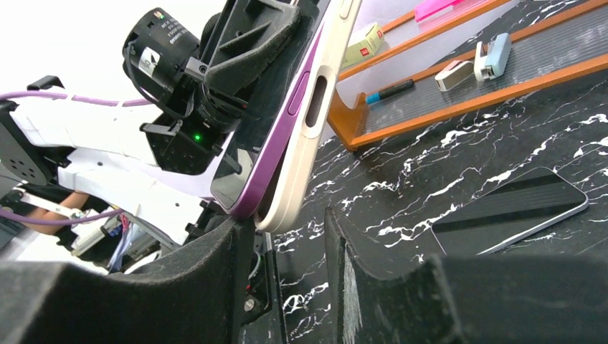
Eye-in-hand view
Input: Sideways move to line up with the phone at [537, 200], please. I need it in cm. Round it. Format: JSON Positive means left.
Output: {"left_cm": -26}
Input: If the hand keeps moving straight where it points, how far until the fingertips are level with the phone at [537, 200], in cm? Round it. Format: JSON
Output: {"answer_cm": 10}
